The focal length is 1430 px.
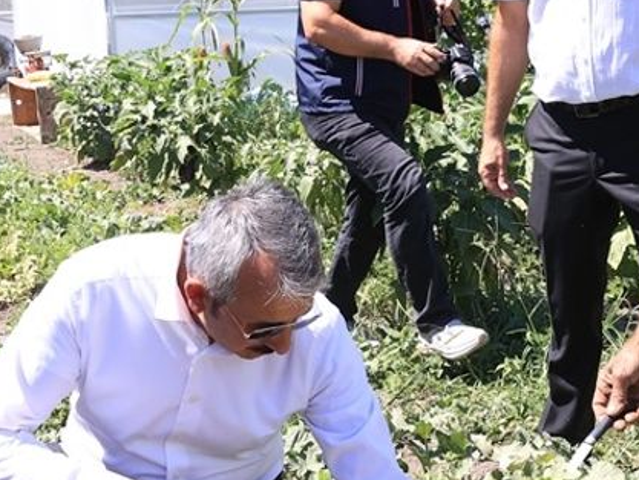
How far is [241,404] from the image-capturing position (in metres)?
2.78

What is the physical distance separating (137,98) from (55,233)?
221cm

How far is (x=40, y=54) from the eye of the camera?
622 inches

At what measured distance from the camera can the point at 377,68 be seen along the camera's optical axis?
521 cm

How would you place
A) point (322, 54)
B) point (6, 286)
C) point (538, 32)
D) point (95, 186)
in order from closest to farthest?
point (538, 32) → point (322, 54) → point (6, 286) → point (95, 186)

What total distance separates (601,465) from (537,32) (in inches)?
48.0

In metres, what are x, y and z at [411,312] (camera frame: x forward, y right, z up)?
(5.33, 0.35, -0.27)

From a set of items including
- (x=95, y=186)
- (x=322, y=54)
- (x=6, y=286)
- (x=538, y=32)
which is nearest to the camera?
(x=538, y=32)

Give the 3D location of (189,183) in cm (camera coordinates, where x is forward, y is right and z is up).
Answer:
(953, -86, 37)

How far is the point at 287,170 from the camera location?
7021 millimetres

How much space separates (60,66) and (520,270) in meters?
8.65

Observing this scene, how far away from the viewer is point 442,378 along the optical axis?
17.1 feet

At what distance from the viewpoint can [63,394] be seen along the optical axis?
110 inches

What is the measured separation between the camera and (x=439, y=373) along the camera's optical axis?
520cm

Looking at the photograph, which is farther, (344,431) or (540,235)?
(540,235)

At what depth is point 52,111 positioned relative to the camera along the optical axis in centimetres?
1329

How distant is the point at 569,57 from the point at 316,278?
158 centimetres

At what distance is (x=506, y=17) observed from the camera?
423 cm

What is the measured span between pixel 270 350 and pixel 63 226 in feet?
19.8

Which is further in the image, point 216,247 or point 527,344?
point 527,344

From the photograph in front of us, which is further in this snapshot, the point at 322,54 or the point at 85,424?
the point at 322,54

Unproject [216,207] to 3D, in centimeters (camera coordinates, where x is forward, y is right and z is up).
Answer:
(259, -18, 6)

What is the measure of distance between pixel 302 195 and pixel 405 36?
1492mm
